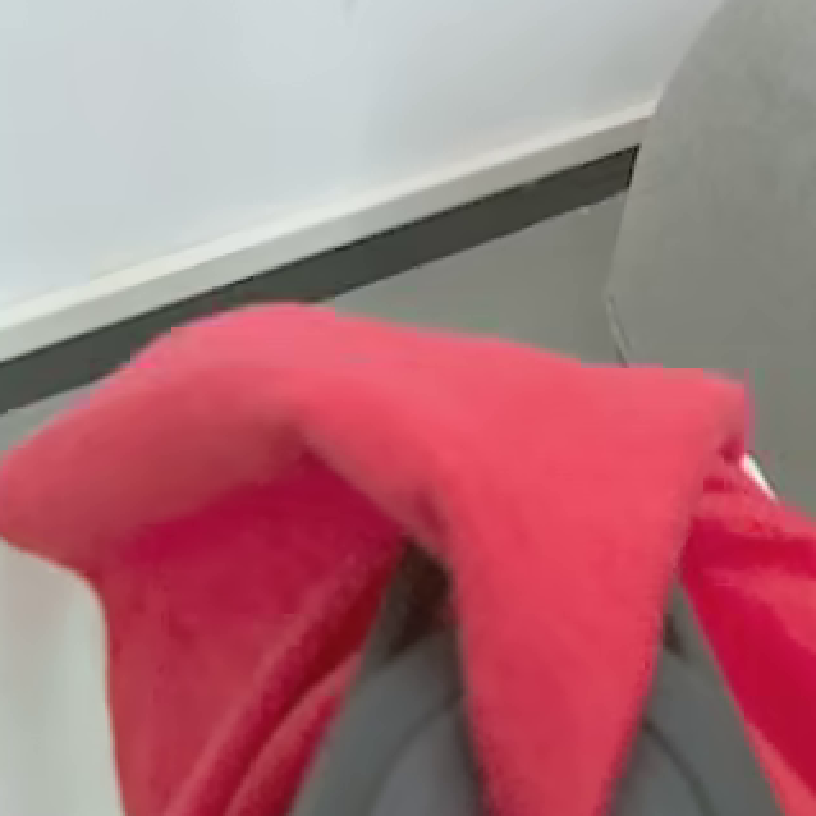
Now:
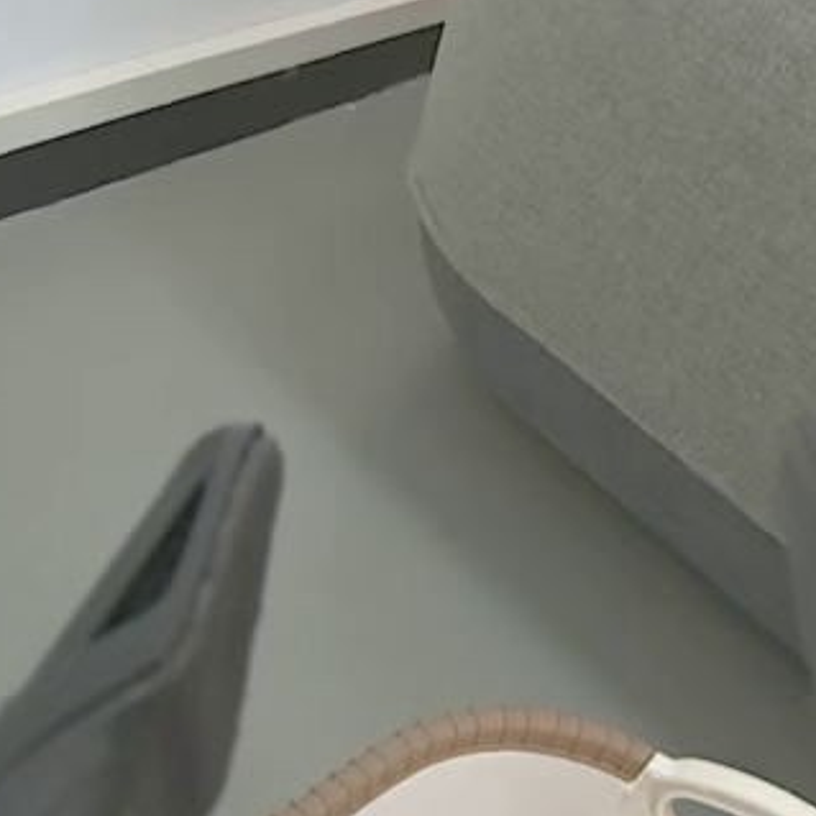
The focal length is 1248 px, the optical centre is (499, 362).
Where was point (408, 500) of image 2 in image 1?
hidden
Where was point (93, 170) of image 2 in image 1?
[363, 270]
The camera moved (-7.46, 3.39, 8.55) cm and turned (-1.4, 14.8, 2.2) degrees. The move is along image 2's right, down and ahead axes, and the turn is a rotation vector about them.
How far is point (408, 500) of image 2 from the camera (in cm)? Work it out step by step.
In image 1: hidden, so can't triangulate
Depth by eye ≈ 59.4 cm
